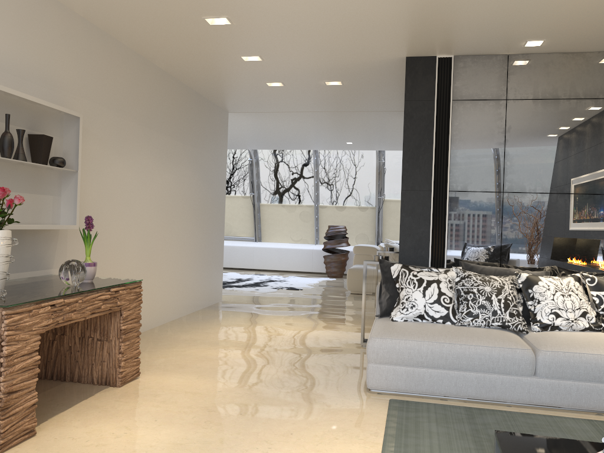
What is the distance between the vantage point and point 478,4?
3894 millimetres

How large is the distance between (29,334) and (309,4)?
299cm

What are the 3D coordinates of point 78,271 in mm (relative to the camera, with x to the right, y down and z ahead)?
(-1471, 294, 3448)

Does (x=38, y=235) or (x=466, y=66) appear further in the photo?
(x=466, y=66)

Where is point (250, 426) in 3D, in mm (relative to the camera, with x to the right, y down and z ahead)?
(-305, 1194, 3129)

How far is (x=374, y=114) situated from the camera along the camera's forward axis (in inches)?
308

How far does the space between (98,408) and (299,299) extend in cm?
530

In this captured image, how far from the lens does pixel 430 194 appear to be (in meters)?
5.08

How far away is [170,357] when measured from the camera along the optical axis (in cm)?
464

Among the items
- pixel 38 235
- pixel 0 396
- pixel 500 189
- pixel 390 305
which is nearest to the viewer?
pixel 0 396

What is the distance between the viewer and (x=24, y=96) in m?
3.54

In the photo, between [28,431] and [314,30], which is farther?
[314,30]

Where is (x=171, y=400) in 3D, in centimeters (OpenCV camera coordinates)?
(-88, 117, 353)

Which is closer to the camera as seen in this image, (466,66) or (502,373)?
(502,373)

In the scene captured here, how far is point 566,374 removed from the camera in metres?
3.55

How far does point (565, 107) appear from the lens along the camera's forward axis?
4.85 meters

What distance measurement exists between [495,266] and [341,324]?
7.15ft

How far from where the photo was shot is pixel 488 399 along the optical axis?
3.65 meters

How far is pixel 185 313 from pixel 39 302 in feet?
12.8

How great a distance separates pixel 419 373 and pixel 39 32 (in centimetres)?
375

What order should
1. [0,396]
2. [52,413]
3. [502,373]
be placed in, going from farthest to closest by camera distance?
[502,373]
[52,413]
[0,396]

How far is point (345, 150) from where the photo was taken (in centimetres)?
1261

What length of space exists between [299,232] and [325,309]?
19.7 ft
